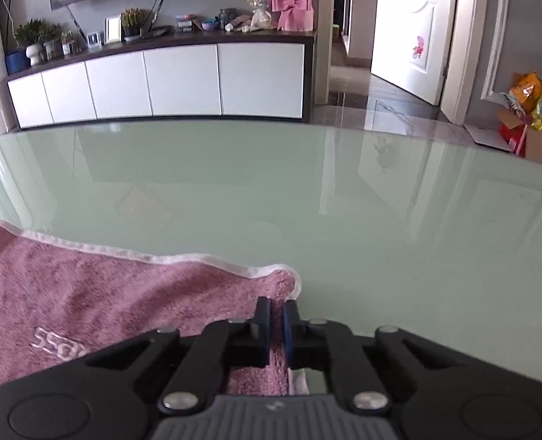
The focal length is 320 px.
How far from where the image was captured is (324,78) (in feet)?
5.02

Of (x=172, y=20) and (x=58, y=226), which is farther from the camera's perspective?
(x=172, y=20)

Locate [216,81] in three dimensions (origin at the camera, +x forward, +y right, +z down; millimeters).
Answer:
(1326, -241, -618)

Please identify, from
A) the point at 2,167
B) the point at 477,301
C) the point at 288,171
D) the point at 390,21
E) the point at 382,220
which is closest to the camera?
the point at 477,301

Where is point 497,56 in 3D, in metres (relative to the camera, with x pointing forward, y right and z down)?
(1.238, 1.193, -0.889)

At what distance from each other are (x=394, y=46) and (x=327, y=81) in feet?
2.78

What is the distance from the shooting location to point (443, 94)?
1665 millimetres

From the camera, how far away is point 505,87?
4.368ft

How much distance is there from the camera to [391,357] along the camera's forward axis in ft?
0.23

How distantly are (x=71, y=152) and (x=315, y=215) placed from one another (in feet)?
0.97

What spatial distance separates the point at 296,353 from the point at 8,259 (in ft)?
0.77

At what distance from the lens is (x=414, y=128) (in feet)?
4.96

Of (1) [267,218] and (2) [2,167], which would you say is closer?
(1) [267,218]

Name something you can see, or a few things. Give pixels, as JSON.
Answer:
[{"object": "green glass table", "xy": [360, 206]}]

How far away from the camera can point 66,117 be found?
1550 millimetres

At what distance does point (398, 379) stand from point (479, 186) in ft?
0.87

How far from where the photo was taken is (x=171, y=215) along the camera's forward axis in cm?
22.9

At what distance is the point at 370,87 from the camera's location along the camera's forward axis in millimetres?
1970
